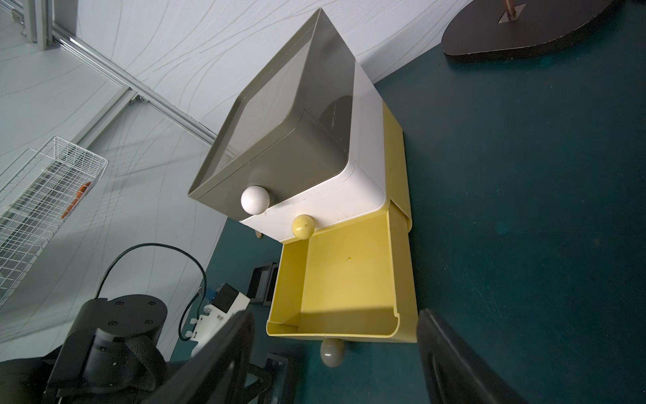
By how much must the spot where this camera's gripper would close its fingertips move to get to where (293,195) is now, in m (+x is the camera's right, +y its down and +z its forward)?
(-0.040, -0.053, 0.144)

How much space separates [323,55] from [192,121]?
66.2cm

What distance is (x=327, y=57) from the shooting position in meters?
0.238

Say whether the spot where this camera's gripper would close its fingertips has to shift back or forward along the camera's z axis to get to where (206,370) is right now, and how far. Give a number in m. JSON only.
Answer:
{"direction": "back", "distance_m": 0.026}

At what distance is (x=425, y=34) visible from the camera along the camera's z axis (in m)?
0.456

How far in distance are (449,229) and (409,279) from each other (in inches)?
3.02

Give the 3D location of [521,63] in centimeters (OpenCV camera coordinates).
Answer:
(27.0, -17.5, 31.4)

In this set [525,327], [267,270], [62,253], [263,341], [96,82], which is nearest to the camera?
[525,327]

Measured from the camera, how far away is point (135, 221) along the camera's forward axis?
0.619 m

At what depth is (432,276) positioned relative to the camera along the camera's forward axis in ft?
0.853

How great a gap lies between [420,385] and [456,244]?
14.0cm

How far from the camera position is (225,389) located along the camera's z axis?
0.269 feet

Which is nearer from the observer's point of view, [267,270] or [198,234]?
[267,270]

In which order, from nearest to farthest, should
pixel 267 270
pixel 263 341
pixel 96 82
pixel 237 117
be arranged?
pixel 237 117
pixel 263 341
pixel 267 270
pixel 96 82

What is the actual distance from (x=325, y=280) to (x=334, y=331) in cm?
6.9

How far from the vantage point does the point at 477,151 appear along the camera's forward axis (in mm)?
295

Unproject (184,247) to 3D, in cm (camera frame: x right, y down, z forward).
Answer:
(-43.5, 14.0, 69.2)

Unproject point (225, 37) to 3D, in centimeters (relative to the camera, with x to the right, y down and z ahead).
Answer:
(-23.3, -34.5, 52.0)

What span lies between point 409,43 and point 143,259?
828mm

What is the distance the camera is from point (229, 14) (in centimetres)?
48.3

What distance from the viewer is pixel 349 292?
316mm

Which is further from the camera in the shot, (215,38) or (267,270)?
(215,38)

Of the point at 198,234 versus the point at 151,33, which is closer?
the point at 151,33

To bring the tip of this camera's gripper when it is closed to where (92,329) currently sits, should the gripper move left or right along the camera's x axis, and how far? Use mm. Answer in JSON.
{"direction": "left", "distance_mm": 222}

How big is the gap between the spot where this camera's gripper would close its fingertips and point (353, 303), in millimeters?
227

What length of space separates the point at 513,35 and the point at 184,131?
0.847m

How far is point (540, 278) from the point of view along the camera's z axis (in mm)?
201
